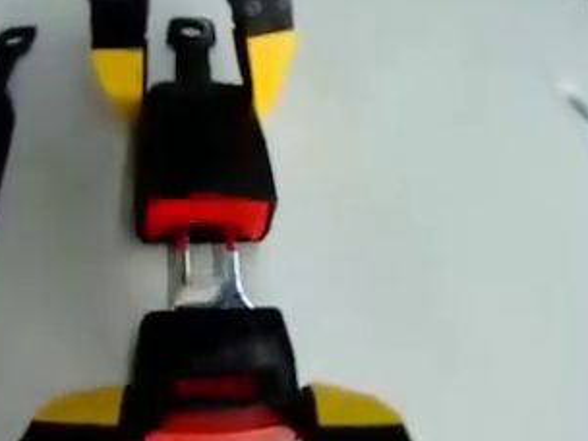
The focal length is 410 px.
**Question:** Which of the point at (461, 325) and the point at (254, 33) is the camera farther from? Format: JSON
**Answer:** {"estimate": "point at (461, 325)"}

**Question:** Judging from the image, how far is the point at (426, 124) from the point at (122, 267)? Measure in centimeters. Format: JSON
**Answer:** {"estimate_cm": 18.9}

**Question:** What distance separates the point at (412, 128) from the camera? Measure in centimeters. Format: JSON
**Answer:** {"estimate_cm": 23.2}

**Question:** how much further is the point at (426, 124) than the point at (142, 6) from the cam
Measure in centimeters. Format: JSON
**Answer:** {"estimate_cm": 10.8}

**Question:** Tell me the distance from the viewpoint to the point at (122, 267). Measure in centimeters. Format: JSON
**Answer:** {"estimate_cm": 14.8}

